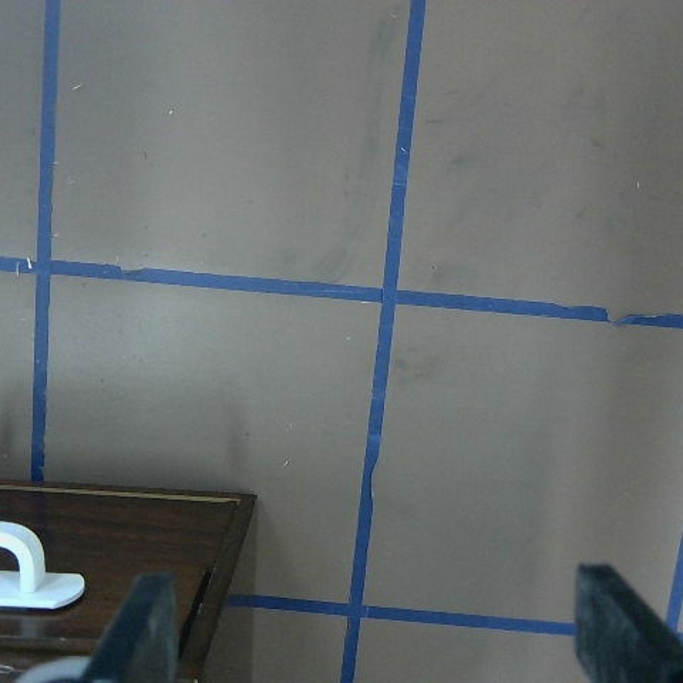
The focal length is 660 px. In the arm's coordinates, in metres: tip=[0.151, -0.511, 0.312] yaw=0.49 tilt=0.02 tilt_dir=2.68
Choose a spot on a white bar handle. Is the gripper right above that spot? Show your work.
White bar handle: pixel (13, 537)
Where the gripper would land: (348, 387)
Offset right in the picture ≈ -0.183 m
Offset up in the picture ≈ -0.058 m
Picture right, in the arm's axes = (cos(yaw), sin(yaw)) = (cos(0.49), sin(0.49)) = (0.882, 0.471)
Picture up, in the arm's axes = (-sin(yaw), cos(yaw)) = (-0.471, 0.882)
Move = offset right * picture right + offset up * picture up = -0.183 * (0.882, 0.471) + (-0.058) * (-0.471, 0.882) = (-0.134, -0.137) m
Goal = tip + move = (0.151, -0.511) + (-0.134, -0.137) = (0.017, -0.648) m
Distance to move = sqrt((-0.134)^2 + (-0.137)^2) = 0.192 m
Lined up (within 0.02 m)? 0.192 >= 0.02, so no
